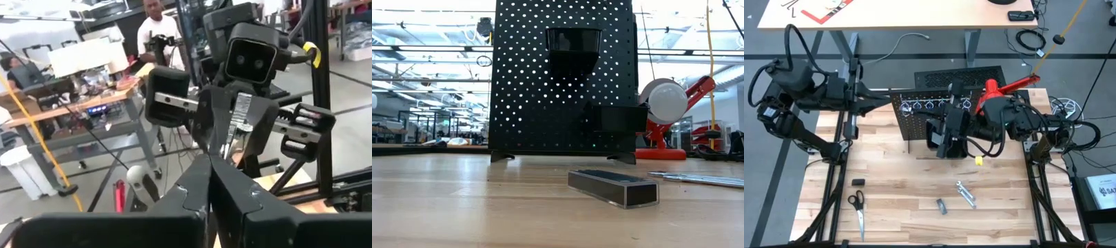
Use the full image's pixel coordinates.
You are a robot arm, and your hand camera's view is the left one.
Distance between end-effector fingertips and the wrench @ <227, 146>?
My estimate: 3.1 inches.

